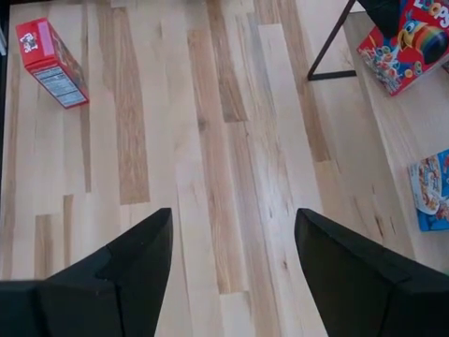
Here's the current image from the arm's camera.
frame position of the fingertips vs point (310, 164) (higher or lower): lower
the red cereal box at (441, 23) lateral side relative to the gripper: right
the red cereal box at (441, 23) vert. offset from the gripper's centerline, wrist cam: up: 8.5 cm
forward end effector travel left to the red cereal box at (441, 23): 20.7 cm
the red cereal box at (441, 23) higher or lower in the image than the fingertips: higher
